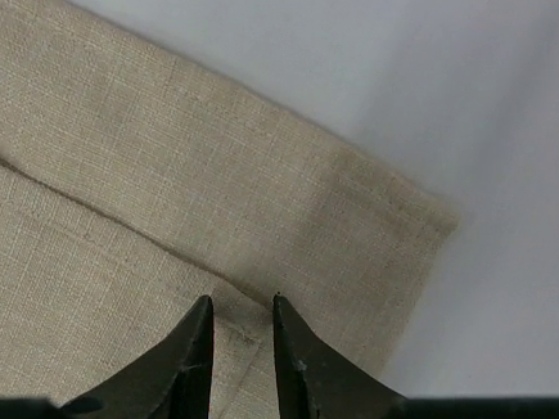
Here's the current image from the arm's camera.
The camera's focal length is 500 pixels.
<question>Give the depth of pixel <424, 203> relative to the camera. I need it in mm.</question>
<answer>151</answer>
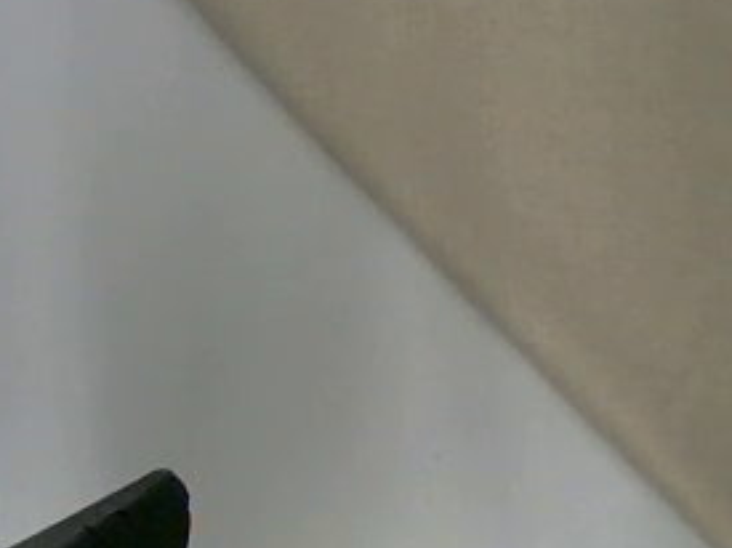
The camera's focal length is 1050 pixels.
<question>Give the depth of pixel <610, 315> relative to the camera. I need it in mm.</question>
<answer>454</answer>
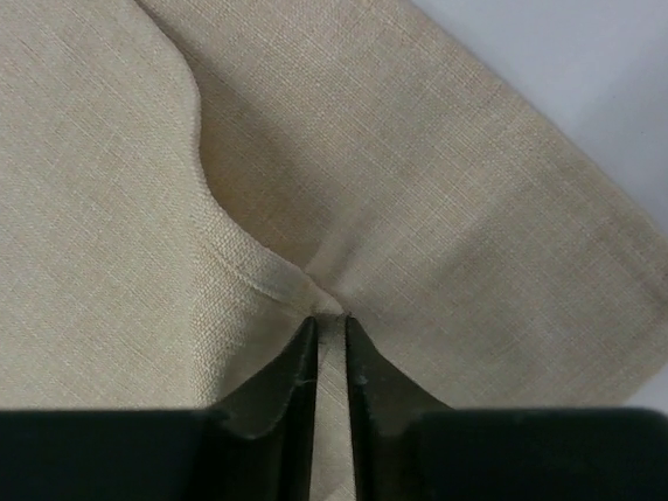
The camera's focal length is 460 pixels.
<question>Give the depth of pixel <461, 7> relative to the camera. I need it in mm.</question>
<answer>126</answer>
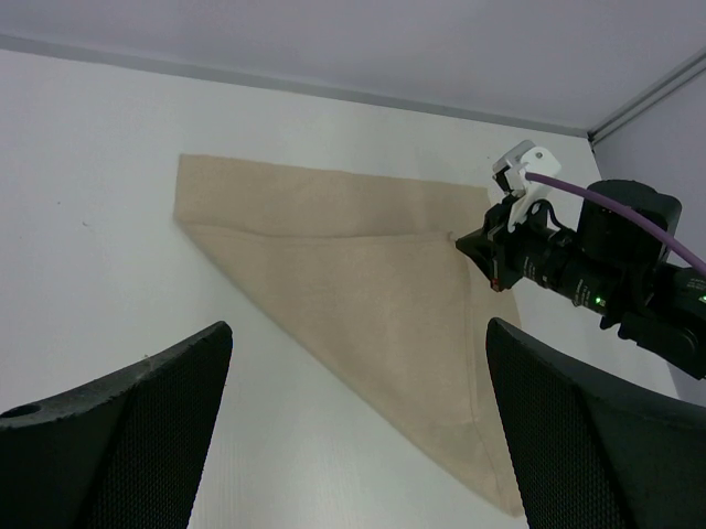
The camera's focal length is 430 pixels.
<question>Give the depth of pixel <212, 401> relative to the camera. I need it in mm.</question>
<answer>128</answer>
